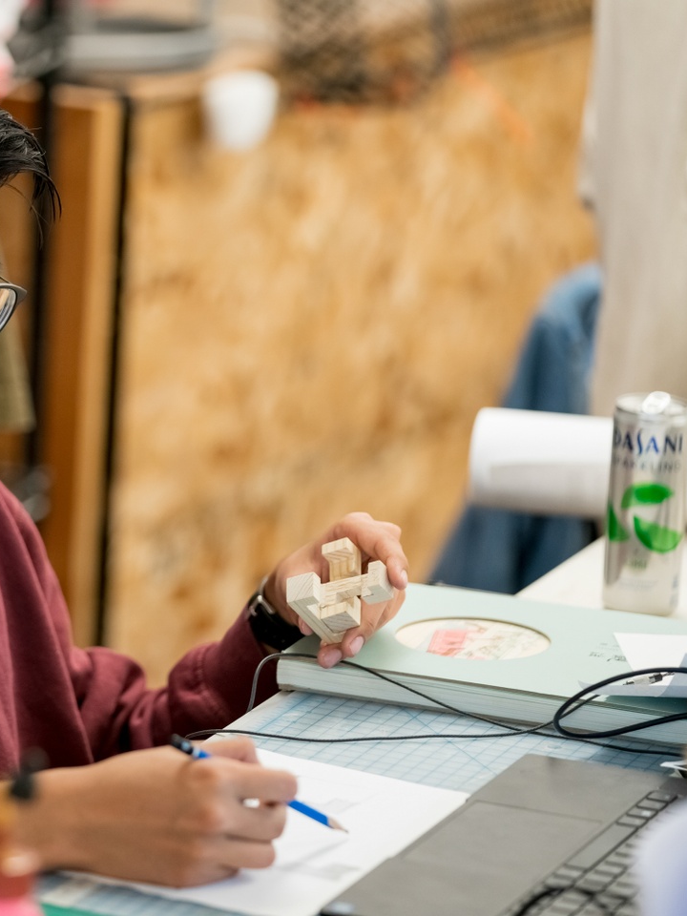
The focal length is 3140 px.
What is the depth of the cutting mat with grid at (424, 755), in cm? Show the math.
Opposite edges: (276, 694), (665, 770)
Real size ≈ 24.1 cm
Apparent size = √((665 − 276)² + (770 − 694)²) = 396 px
Depth = focal length × real size / apparent size = 3140 × 24.1 / 396 = 191.1 cm
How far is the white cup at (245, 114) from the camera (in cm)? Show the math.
Opposite edges: (240, 70), (240, 150)
Real size ≈ 8.2 cm
Apparent size = 150 − 70 = 80 px
Depth = focal length × real size / apparent size = 3140 × 8.2 / 80 = 321.8 cm
